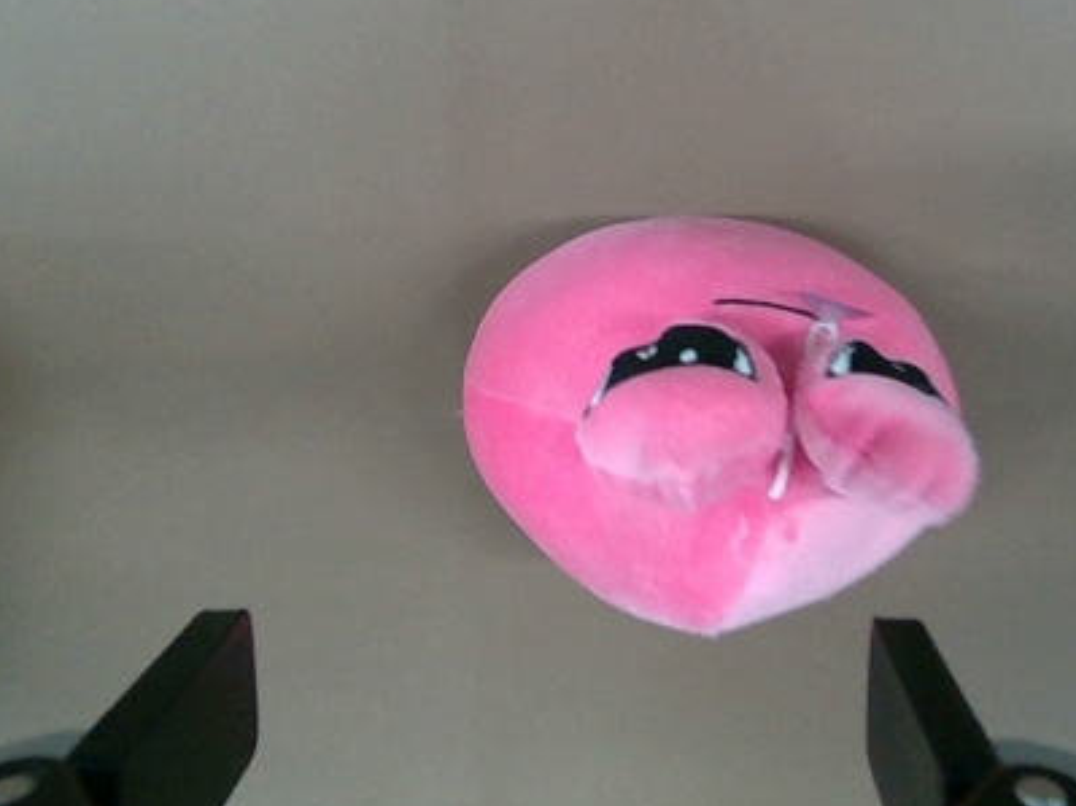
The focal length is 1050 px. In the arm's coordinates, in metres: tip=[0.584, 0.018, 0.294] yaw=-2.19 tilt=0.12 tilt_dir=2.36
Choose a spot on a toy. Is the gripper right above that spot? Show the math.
Toy: at (710, 413)
Where the gripper would land: (609, 357)
Error right in the image ≈ 0.028 m
Error up in the image ≈ -0.002 m
Image right, in the arm's axes = (cos(yaw), sin(yaw)) = (cos(-2.19), sin(-2.19)) = (-0.580, -0.814)
Image up, in the arm's axes = (-sin(yaw), cos(yaw)) = (0.814, -0.580)
Move = error right × image right + error up × image up = 0.028 × (-0.580, -0.814) + (-0.002) × (0.814, -0.580) = (-0.018, -0.022) m
New position = tip + move = (0.584, 0.018) + (-0.018, -0.022) = (0.566, -0.004) m
Distance to move = √((-0.018)² + (-0.022)²) = 0.028 m
Lined up (within 0.02 m)? 0.028 ≥ 0.02, so no
